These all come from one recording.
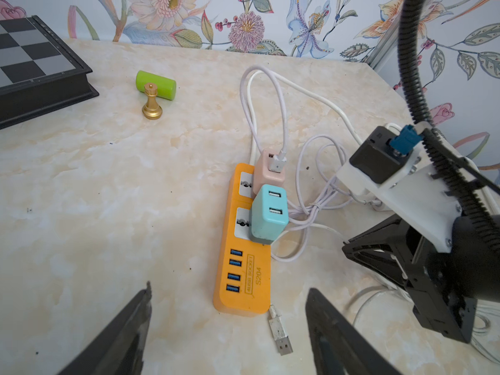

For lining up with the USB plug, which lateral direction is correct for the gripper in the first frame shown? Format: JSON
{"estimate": "right"}
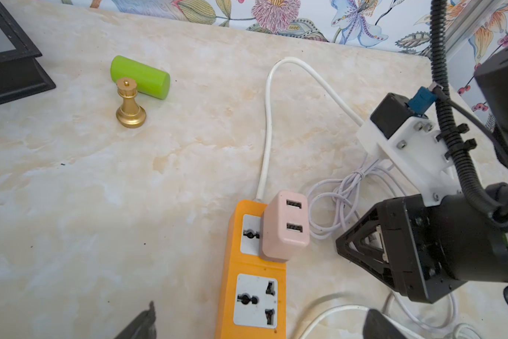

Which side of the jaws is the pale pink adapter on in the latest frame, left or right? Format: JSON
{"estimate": "right"}
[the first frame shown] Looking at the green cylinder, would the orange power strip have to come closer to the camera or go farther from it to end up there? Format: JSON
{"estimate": "farther"}
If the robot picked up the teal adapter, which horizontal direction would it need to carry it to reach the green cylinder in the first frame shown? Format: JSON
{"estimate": "left"}
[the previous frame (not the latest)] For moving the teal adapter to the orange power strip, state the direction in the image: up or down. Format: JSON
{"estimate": "down"}
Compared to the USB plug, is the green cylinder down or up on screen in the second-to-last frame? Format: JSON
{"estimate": "up"}
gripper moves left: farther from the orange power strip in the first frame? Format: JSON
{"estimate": true}
